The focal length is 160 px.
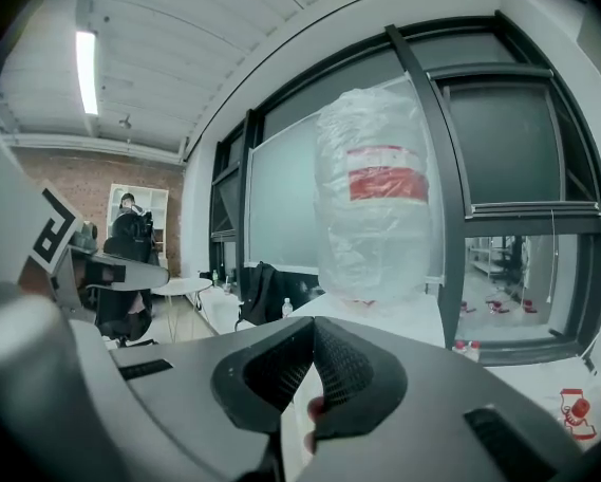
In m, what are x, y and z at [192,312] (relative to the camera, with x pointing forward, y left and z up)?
(2.004, 1.581, -1.031)

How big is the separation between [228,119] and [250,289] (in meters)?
2.205

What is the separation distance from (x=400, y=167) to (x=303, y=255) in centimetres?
97.7

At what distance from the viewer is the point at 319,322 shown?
3.83 inches

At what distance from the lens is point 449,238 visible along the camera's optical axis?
52.0cm

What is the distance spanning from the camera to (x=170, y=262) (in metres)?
2.635

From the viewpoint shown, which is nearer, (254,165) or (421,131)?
(421,131)

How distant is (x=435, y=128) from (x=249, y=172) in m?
1.671

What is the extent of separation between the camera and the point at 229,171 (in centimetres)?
184.6

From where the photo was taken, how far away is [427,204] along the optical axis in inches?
9.57

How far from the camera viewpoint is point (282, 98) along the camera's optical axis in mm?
1412

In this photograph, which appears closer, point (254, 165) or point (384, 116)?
point (384, 116)

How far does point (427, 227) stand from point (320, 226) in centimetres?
21.0

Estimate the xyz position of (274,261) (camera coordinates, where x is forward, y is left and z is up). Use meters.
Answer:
(1.395, 0.234, -0.181)

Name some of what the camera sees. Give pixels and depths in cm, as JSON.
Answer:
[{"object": "wrapped bottle", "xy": [374, 201], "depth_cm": 24.3}]

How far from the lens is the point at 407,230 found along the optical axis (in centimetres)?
22.9

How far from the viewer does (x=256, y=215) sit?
157.5 cm

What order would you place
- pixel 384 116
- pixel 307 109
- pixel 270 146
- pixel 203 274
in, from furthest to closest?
1. pixel 203 274
2. pixel 270 146
3. pixel 307 109
4. pixel 384 116
